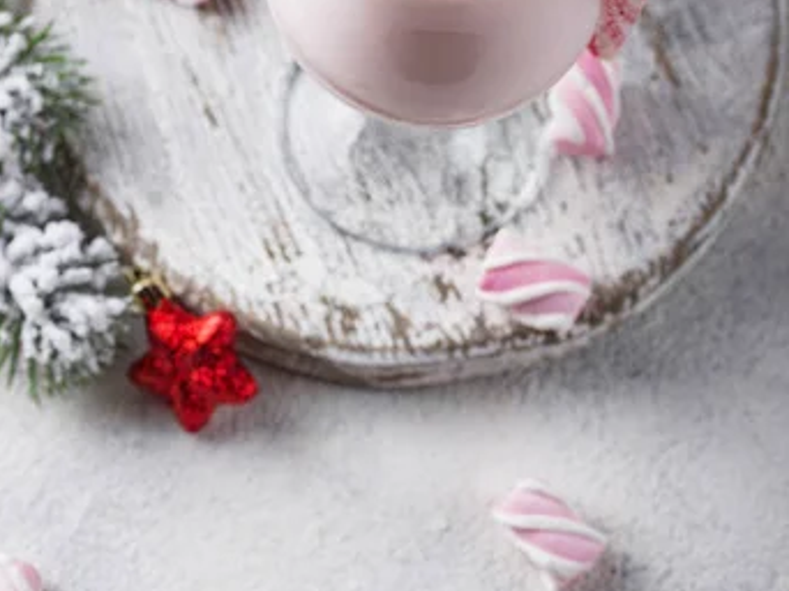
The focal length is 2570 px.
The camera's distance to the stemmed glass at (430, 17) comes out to 60 cm.
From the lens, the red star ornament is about 69 cm away.
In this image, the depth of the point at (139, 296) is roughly 70 cm.
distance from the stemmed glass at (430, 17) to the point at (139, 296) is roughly 15 cm
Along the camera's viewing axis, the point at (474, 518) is 70 cm out.
